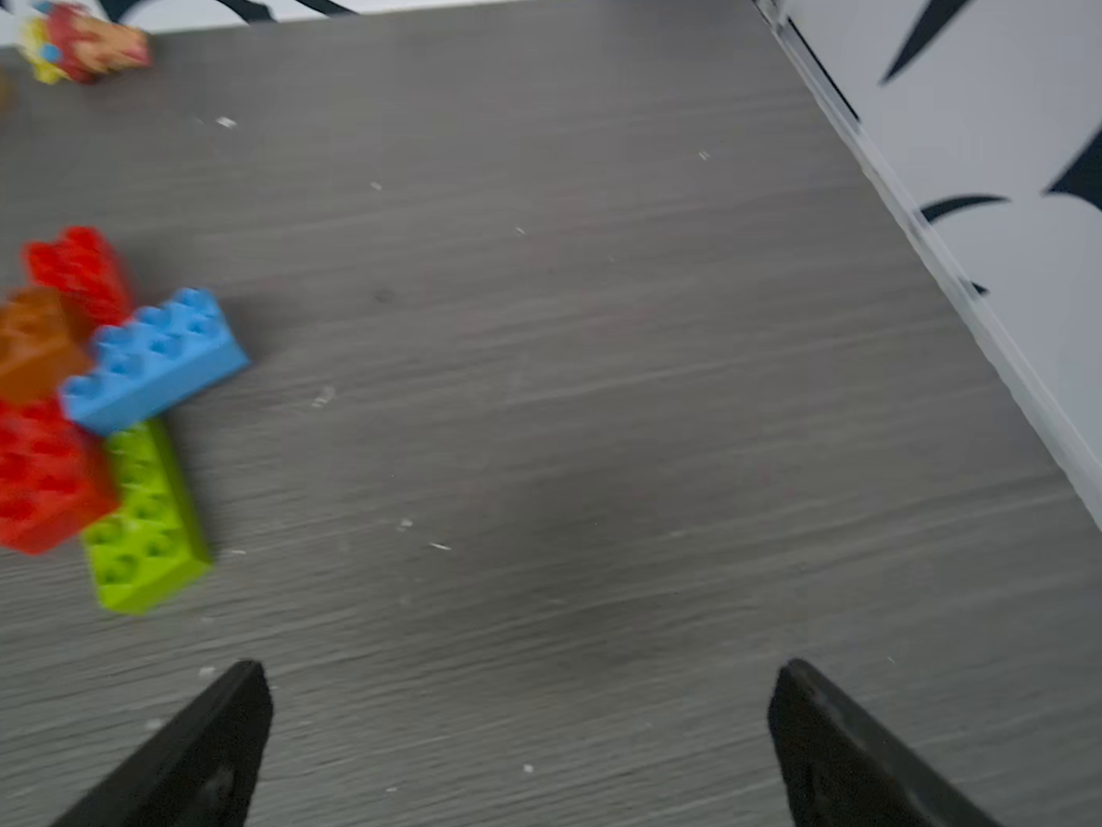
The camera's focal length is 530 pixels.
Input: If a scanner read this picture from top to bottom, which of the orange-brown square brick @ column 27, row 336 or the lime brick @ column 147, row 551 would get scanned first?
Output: The orange-brown square brick.
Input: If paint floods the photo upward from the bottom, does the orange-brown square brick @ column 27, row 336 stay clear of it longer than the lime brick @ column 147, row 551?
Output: Yes.
